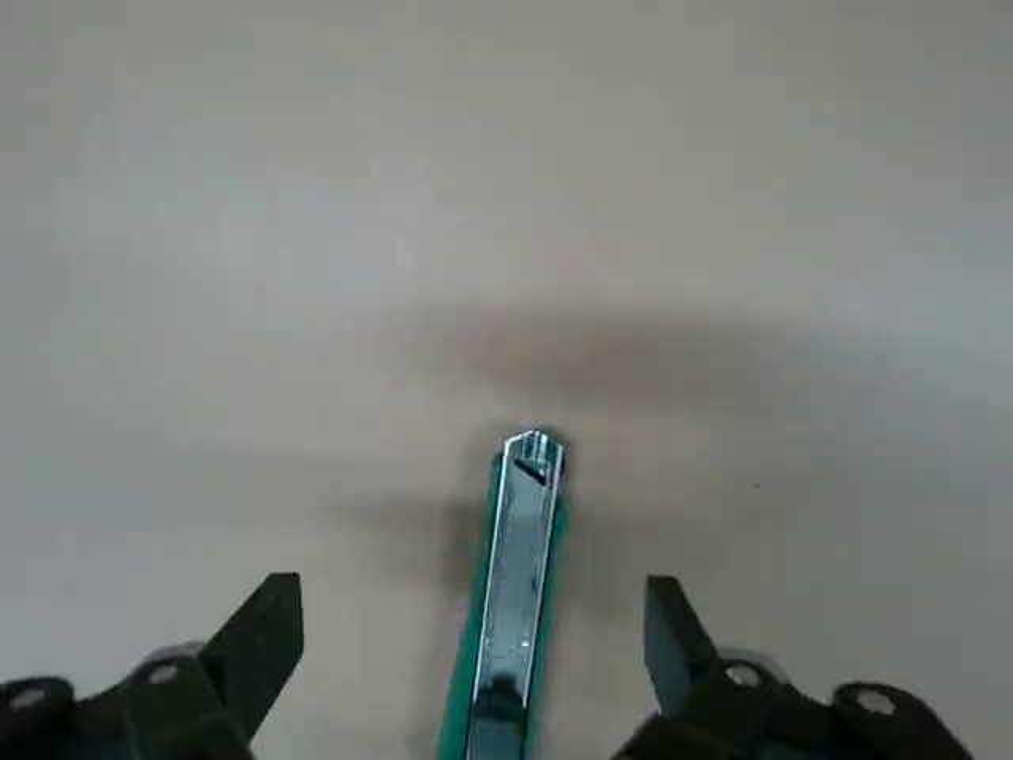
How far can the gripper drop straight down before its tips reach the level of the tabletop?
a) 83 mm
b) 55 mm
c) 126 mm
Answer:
a) 83 mm
